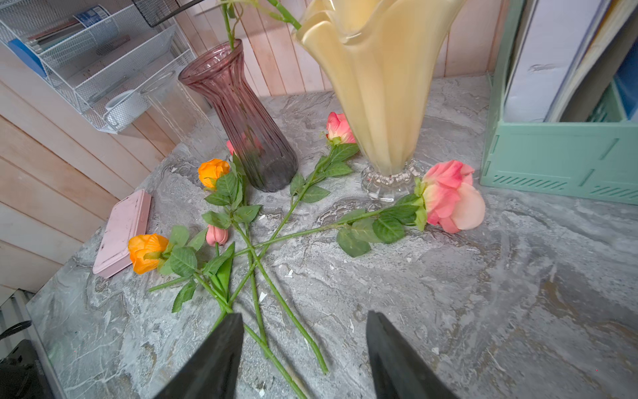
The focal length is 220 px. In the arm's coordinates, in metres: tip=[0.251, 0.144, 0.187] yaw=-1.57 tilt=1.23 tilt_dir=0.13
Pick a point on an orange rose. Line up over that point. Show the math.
Orange rose: at (145, 244)
Going straight down, the gripper lands at: (371, 376)
Offset right in the image ≈ -0.342 m
Offset up in the image ≈ 0.175 m
Image right, in the arm's axes = (cos(yaw), sin(yaw)) = (cos(-1.57), sin(-1.57)) = (0.001, -1.000)
Image up, in the arm's axes = (-sin(yaw), cos(yaw)) = (1.000, 0.001)
Move = offset right * image right + offset up * image up = -0.342 * (0.001, -1.000) + 0.175 * (1.000, 0.001) = (0.175, 0.342) m
Target = tip + move = (0.251, 0.144) + (0.175, 0.342) = (0.426, 0.486) m
Distance to move = sqrt(0.175^2 + 0.342^2) = 0.384 m
Lined up before the move (within 0.02 m)? 0.384 >= 0.02, so no
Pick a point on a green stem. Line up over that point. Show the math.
Green stem: at (275, 291)
Going straight down, the gripper lands at: (371, 376)
Offset right in the image ≈ -0.105 m
Offset up in the image ≈ 0.085 m
Image right, in the arm's axes = (cos(yaw), sin(yaw)) = (cos(-1.57), sin(-1.57)) = (0.001, -1.000)
Image up, in the arm's axes = (-sin(yaw), cos(yaw)) = (1.000, 0.001)
Move = offset right * image right + offset up * image up = -0.105 * (0.001, -1.000) + 0.085 * (1.000, 0.001) = (0.085, 0.105) m
Target = tip + move = (0.251, 0.144) + (0.085, 0.105) = (0.336, 0.249) m
Distance to move = sqrt(0.085^2 + 0.105^2) = 0.135 m
Lined up before the move (within 0.02 m)? 0.135 >= 0.02, so no
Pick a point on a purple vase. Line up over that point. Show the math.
Purple vase: at (213, 75)
Going straight down, the gripper lands at: (371, 376)
Offset right in the image ≈ -0.113 m
Offset up in the image ≈ 0.269 m
Image right, in the arm's axes = (cos(yaw), sin(yaw)) = (cos(-1.57), sin(-1.57)) = (0.001, -1.000)
Image up, in the arm's axes = (-sin(yaw), cos(yaw)) = (1.000, 0.001)
Move = offset right * image right + offset up * image up = -0.113 * (0.001, -1.000) + 0.269 * (1.000, 0.001) = (0.269, 0.113) m
Target = tip + move = (0.251, 0.144) + (0.269, 0.113) = (0.520, 0.257) m
Distance to move = sqrt(0.269^2 + 0.113^2) = 0.292 m
Lined up before the move (within 0.02 m)? 0.292 >= 0.02, so no
